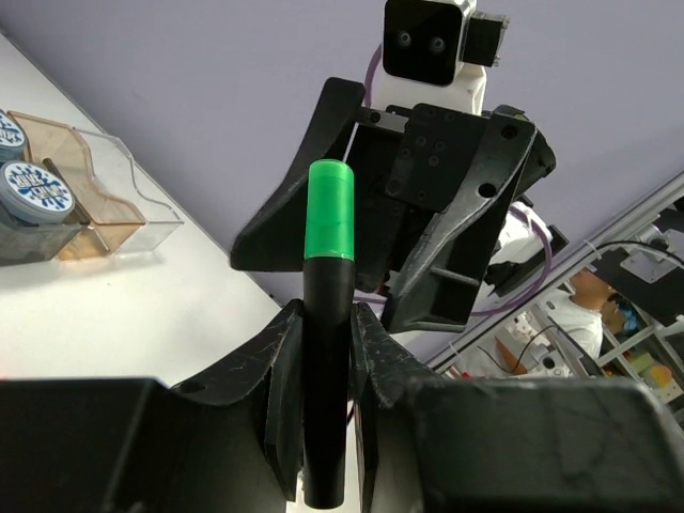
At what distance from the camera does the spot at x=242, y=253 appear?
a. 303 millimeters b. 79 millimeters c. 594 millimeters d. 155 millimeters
d.
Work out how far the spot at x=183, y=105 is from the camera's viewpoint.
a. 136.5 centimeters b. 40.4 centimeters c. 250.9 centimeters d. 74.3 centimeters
d.
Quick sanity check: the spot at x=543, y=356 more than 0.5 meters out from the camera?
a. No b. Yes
b.
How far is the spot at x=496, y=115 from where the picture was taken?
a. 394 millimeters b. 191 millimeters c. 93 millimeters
b.
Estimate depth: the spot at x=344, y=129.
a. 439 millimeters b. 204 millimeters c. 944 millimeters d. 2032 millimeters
b.
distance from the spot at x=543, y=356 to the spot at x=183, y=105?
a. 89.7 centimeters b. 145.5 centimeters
a.
